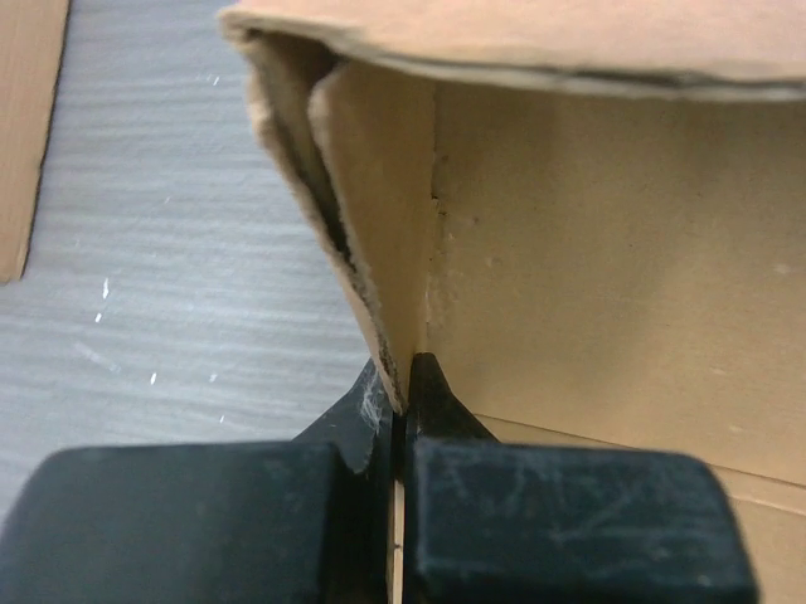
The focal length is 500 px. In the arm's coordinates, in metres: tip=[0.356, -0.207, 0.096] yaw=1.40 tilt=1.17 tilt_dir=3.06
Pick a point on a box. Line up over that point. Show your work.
Box: at (32, 25)
Going straight down, the gripper lands at: (434, 389)
Gap right in the image: about -0.269 m
Gap up in the image: about 0.245 m
Image right, in the arm's axes = (cos(yaw), sin(yaw)) = (cos(1.40), sin(1.40)) = (0.170, 0.985)
Image up, in the arm's axes = (-sin(yaw), cos(yaw)) = (-0.985, 0.170)
Move = gap right * image right + gap up * image up = -0.269 * (0.170, 0.985) + 0.245 * (-0.985, 0.170) = (-0.287, -0.223) m
New position = tip + move = (0.356, -0.207) + (-0.287, -0.223) = (0.069, -0.430) m
Distance to move = sqrt((-0.287)^2 + (-0.223)^2) = 0.363 m
Lined up to begin with (within 0.02 m)? 0.363 >= 0.02, so no
